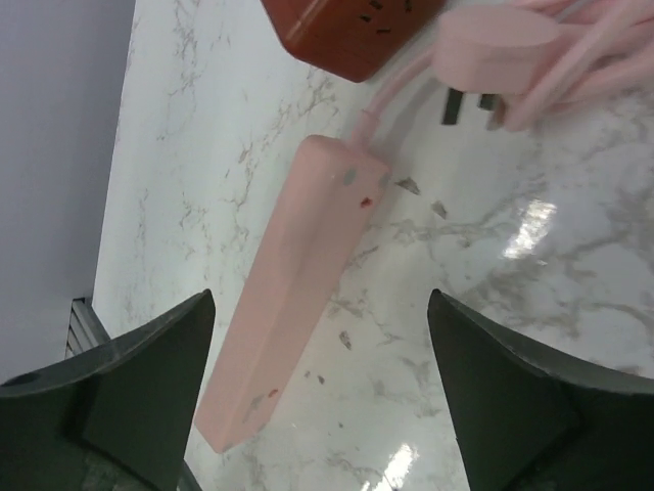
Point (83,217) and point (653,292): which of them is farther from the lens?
Point (83,217).
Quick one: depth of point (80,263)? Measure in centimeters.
51.9 centimetres.
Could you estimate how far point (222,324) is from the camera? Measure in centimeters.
30.5 centimetres.
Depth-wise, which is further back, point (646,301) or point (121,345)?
Point (646,301).
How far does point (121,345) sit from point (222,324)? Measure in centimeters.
21.4 centimetres.
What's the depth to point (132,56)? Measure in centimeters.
38.3 centimetres.
